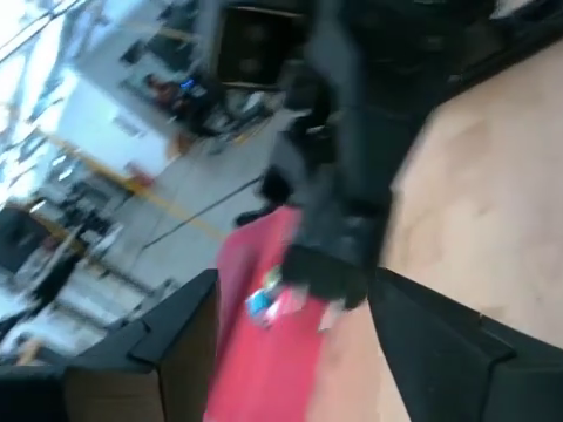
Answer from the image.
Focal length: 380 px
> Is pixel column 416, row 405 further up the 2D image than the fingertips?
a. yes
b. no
b.
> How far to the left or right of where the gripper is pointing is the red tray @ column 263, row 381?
Left by 0.6 cm.
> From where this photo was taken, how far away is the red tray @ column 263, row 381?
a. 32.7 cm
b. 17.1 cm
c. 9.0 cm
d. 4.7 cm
a.
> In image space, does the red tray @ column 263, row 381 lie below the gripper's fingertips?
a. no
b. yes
b.
